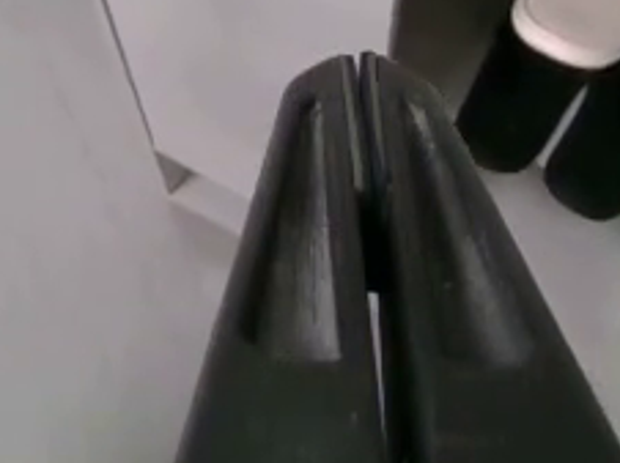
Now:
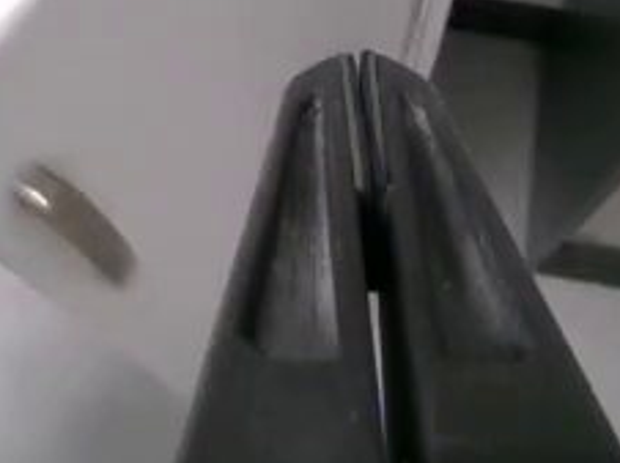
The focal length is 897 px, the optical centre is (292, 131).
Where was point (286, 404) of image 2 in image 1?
on the gripper
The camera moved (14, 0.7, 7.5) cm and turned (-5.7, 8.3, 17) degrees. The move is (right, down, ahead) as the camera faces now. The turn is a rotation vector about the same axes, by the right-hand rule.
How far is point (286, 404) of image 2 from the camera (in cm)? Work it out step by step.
Same point in image 1: it moves with the camera, so can't triangulate
Depth by eye: about 10.2 cm
